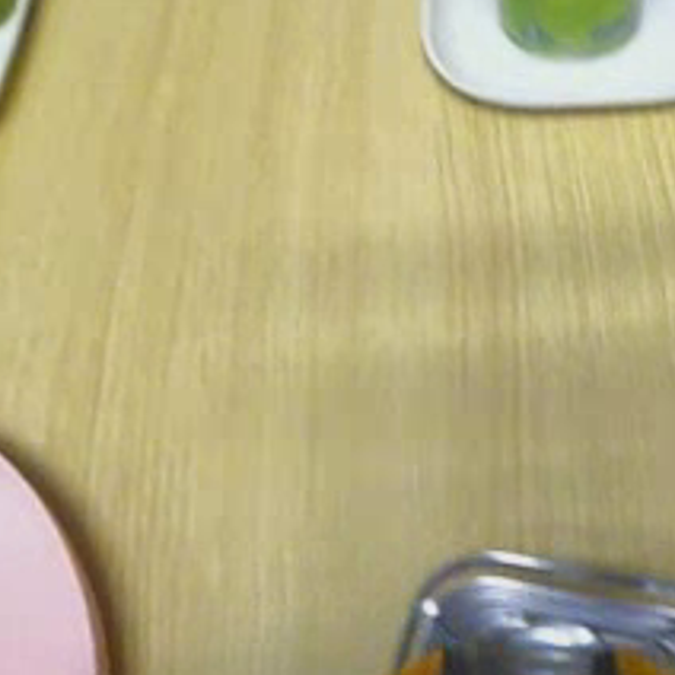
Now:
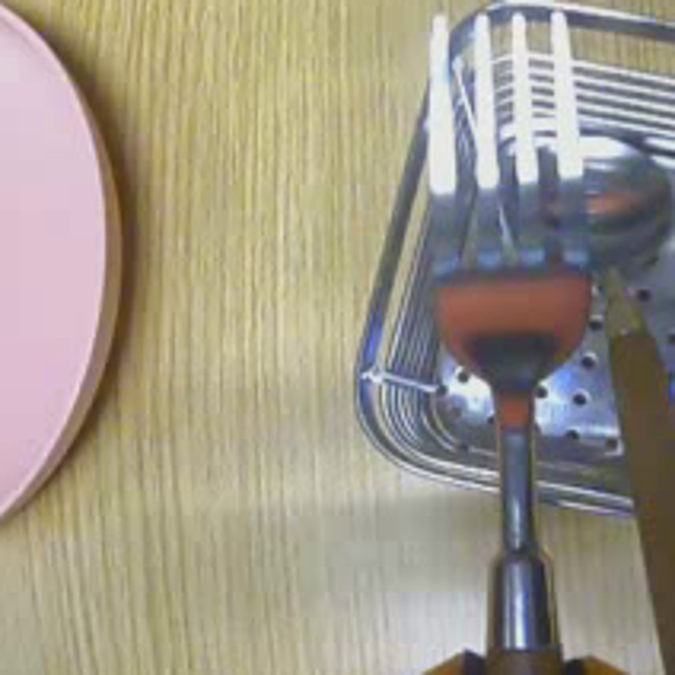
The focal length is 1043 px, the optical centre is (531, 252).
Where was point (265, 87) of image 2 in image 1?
[245, 547]
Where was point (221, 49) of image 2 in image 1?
[203, 505]
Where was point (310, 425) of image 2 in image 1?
out of view
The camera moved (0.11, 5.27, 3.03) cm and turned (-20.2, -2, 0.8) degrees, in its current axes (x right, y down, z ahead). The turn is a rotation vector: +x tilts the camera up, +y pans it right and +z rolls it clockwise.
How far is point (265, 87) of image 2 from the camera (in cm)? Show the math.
Same point in image 1: (245, 547)
Lens distortion: too large to triangulate
Depth ≈ 31.5 cm
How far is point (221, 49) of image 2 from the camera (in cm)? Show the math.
Same point in image 1: (203, 505)
Lens distortion: too large to triangulate
Depth ≈ 31.9 cm
